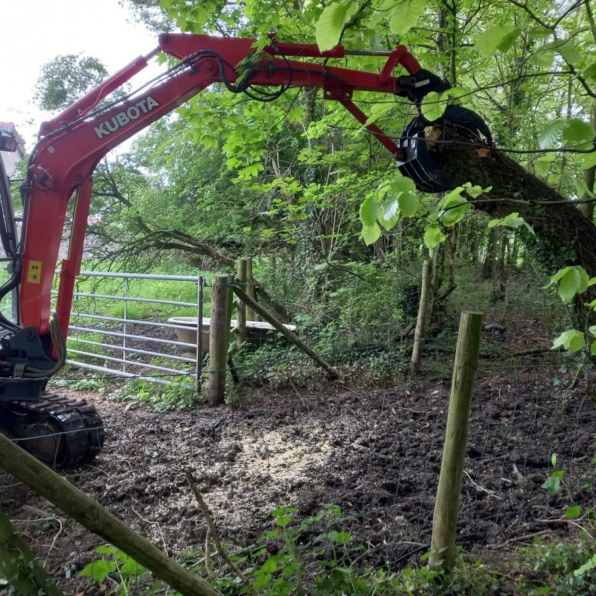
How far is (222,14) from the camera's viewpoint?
4414 millimetres

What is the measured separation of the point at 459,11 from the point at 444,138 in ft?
11.9

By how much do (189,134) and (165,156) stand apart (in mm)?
3858

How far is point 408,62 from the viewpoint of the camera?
3.98 m

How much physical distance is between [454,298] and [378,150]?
2441mm

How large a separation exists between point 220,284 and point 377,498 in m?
3.00

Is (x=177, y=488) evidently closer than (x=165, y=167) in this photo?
Yes

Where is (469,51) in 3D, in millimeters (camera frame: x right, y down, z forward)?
(2159, -3090, 6207)

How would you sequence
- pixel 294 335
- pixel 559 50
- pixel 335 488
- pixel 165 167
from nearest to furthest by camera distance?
pixel 559 50, pixel 335 488, pixel 294 335, pixel 165 167

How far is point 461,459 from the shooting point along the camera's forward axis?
2.25 meters

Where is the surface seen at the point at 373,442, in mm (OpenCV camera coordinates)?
(676, 1289, 4402)

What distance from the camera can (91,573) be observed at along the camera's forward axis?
182 cm

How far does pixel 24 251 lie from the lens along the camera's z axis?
13.5 feet

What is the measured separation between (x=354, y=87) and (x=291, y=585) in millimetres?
3630

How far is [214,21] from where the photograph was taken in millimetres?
4590

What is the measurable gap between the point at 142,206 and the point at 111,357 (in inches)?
196

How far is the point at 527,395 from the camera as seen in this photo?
17.4 ft

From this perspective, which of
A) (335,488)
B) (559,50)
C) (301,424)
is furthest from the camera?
(301,424)

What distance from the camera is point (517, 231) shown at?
4.33m

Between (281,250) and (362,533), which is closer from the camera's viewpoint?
(362,533)

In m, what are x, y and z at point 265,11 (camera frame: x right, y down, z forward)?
(-0.27, -2.35, 4.05)

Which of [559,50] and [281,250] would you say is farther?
[281,250]

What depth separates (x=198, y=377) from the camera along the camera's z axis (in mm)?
6012
